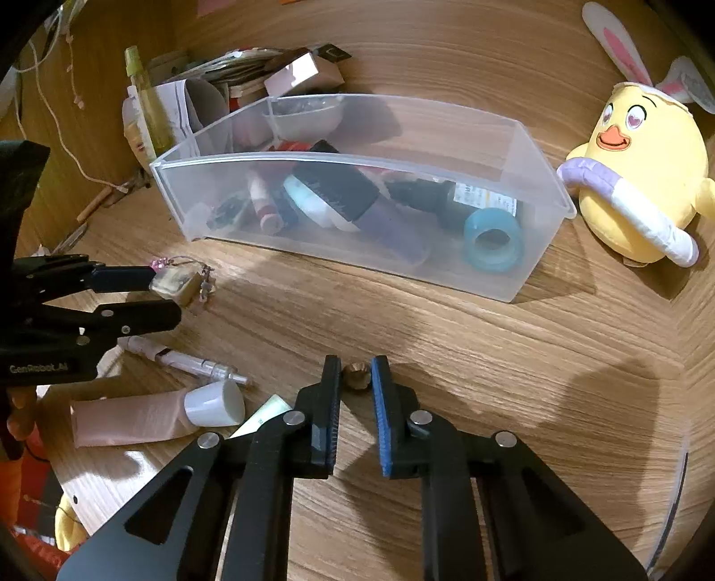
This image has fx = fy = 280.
How far is the spot at (388, 509) from the white pen @ (187, 359), in cm? Roughly is fine. Reply in plain English.
In the real scene, the spot at (388, 509) and the white pen @ (187, 359) are separated by 12 centimetres, point to point.

How far is the charm @ (177, 286) from the small brown knob @ (356, 375), in cm? Roughly is fine. Reply in plain English.
In the real scene, the charm @ (177, 286) and the small brown knob @ (356, 375) are separated by 13 centimetres, point to point.

How far is the white cap @ (215, 404) from the spot at (285, 288), in cm? Roughly is fine. Reply in plain English.
In the real scene, the white cap @ (215, 404) and the spot at (285, 288) are separated by 8 centimetres, point to point.

